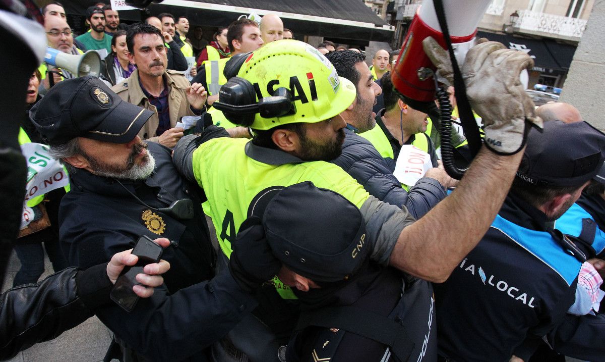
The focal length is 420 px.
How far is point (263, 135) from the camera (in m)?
0.897
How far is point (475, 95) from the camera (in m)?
0.645
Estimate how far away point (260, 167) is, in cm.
85.5
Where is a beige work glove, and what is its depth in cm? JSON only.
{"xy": [493, 91], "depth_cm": 63.2}
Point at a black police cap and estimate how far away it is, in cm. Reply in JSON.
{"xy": [86, 113], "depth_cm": 99.7}
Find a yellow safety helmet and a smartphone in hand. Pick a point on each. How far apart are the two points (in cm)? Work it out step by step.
Yellow safety helmet: at (284, 88), depth ≈ 81.5 cm
Smartphone in hand: at (131, 273), depth ≈ 79.8 cm
Gap across the image ≈ 45.3 cm
Depth gap = 81.5 - 79.8 = 1.7 cm
Straight-line distance = sqrt(gap across the image^2 + depth gap^2) = sqrt(45.3^2 + 1.7^2) = 45.3 cm
